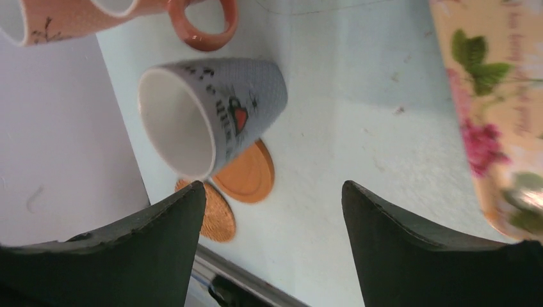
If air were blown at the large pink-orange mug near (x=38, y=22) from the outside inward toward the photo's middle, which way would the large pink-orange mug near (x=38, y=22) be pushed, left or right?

right

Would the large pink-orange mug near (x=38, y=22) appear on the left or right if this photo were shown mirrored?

right

